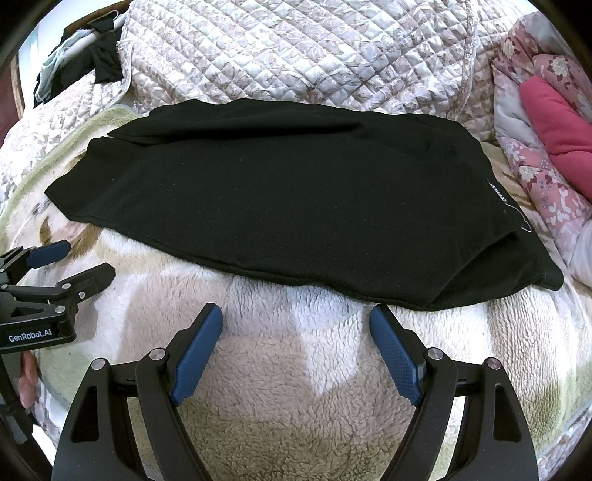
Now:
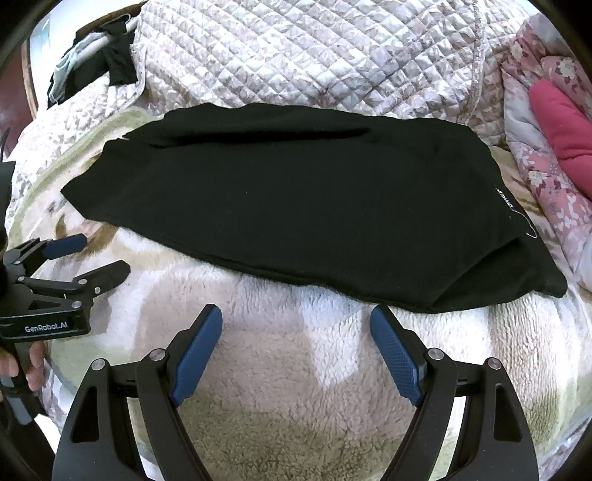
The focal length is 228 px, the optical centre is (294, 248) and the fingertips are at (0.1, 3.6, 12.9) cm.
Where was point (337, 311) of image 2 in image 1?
[335, 312]
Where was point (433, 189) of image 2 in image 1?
[427, 184]
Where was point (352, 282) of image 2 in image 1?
[351, 281]
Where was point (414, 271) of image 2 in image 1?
[413, 268]
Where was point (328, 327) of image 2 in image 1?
[326, 329]
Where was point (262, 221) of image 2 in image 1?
[253, 219]
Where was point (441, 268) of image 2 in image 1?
[439, 264]
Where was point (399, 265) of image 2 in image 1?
[396, 262]
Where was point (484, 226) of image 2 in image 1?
[480, 220]
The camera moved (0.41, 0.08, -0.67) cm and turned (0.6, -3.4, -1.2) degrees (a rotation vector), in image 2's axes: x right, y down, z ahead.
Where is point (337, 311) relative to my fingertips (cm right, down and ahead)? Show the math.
Match in image 1: (335, 312)
Lens distortion: small
Corrected for the turn = (335, 312) rotated by (-0.6, 3.4, 1.2) degrees = (348, 316)
Disparity in x = 348 - 337 = 11 px
Pixels from centre = 348 - 294 = 54 px
Depth = (focal length × move right - pixels from centre × move ahead) / disparity = (228 × 0.41 - 54 × (-0.67)) / 11 = (93.48 - (-36.18)) / 11 = 129.66 / 11 = 11.8 cm
Right of the camera ≈ 2.3 cm
Down from the camera ≈ 3.4 cm
Offset = (right, down, depth) - fingertips = (2.3, 3.4, 11.8) - (0.1, 3.6, 12.9) = (2.2, -0.2, -1.1) cm
Would closing now pinch that exact spot? maybe
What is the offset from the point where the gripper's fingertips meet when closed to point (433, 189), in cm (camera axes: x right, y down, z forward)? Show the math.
Match in image 1: (427, 184)
Lens distortion: too large to triangulate
Depth ≈ 17.1 cm
Right of the camera ≈ 12.5 cm
Down from the camera ≈ -5.2 cm
Offset = (right, down, depth) - fingertips = (12.5, -5.2, 17.1) - (0.1, 3.6, 12.9) = (12.4, -8.8, 4.2) cm
Would closing now pinch that exact spot? no
